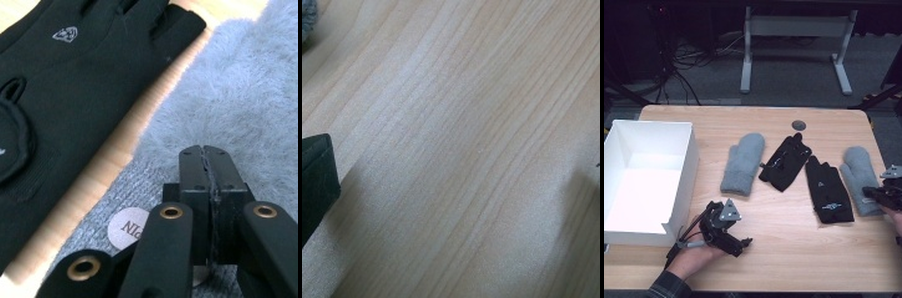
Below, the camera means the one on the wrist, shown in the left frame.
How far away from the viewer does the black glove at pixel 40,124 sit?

12.9 cm

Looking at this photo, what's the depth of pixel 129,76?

14.0 cm

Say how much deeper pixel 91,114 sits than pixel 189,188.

5.4 cm

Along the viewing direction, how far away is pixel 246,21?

16.3 cm

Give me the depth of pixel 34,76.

14.7 cm

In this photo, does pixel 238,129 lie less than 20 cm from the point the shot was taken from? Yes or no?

Yes

